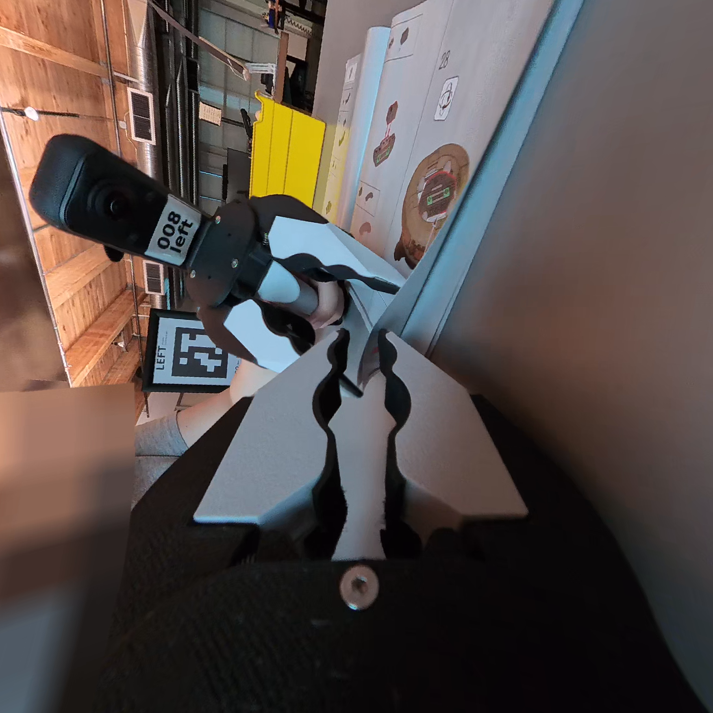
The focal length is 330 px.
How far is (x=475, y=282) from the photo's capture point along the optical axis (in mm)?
120

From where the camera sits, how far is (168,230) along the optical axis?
0.682ft

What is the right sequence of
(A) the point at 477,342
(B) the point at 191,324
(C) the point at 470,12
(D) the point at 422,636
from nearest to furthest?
(D) the point at 422,636
(A) the point at 477,342
(C) the point at 470,12
(B) the point at 191,324

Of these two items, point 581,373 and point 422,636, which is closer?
point 422,636

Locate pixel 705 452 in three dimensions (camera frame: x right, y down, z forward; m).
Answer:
(0.060, 0.016, 0.054)

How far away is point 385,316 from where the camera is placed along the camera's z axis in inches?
5.87

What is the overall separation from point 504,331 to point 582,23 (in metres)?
0.083

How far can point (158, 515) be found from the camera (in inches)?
2.58

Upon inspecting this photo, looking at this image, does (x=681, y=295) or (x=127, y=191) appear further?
(x=127, y=191)

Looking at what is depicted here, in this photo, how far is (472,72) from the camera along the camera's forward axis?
133 mm

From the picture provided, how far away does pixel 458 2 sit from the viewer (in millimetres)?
148

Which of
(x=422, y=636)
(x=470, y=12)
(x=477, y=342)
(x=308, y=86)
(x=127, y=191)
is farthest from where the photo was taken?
(x=308, y=86)

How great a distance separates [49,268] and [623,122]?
614.6cm

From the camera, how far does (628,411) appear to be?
0.066 metres

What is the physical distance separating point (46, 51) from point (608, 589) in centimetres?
583.1

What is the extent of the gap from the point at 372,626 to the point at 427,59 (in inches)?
9.27

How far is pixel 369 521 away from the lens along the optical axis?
197 mm

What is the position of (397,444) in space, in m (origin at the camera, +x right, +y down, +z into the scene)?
(0.010, 0.021, 0.079)

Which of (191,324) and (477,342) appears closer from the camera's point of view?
(477,342)

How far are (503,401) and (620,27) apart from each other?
0.096 m

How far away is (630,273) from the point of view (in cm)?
6.8

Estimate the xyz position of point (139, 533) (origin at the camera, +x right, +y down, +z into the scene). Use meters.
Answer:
(-0.040, 0.033, 0.062)

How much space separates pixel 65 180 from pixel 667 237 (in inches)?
8.66
